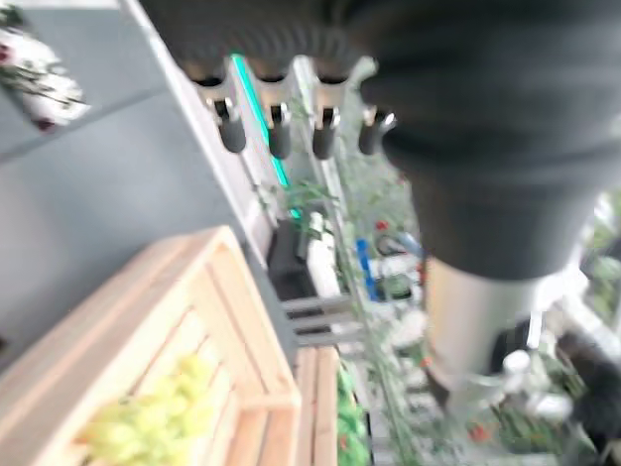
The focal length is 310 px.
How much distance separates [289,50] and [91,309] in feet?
1.178

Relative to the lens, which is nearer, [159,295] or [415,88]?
[415,88]

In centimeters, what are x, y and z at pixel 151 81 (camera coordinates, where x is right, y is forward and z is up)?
(-27.4, 55.3, 25.9)

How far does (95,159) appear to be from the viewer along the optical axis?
0.411 m

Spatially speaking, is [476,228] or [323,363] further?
[323,363]

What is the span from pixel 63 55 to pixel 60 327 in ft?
1.095

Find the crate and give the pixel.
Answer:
[208,321]

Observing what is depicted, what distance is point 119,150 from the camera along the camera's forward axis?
17.76 inches

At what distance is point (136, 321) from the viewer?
11.47 inches

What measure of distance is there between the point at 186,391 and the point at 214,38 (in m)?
0.484

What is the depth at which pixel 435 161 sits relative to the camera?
0.068 metres

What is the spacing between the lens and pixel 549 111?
52 mm

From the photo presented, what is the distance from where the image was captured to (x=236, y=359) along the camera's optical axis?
583mm

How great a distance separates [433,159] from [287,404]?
66.0cm

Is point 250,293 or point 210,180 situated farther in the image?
point 210,180

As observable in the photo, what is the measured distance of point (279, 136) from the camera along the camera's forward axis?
0.186 metres

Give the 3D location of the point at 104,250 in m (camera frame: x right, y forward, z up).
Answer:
(-0.259, 0.394, -0.022)

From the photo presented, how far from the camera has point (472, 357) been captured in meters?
0.110
